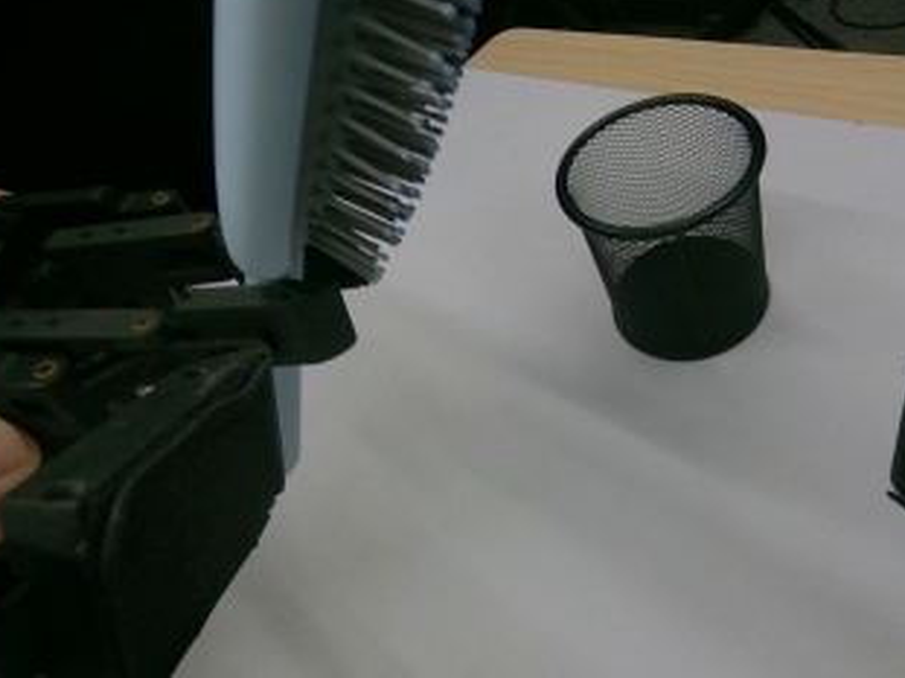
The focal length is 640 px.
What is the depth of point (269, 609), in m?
0.316
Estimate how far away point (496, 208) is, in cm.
45.0
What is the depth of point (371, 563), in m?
0.313
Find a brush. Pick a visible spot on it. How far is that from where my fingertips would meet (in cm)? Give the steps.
Where the fingertips would meet: pixel (578, 364), depth ≈ 11.2 cm
Brush: pixel (339, 50), depth ≈ 10.5 cm
Ahead = object depth - fingertip depth = 10.5 - 11.2 = -0.7 cm
Right of the fingertips ≈ -4.0 cm
Down from the fingertips ≈ -5.3 cm
Total distance = √(ahead² + right² + down²) = √((-0.7)² + (-4.0)² + (-5.3)²) = 6.7 cm
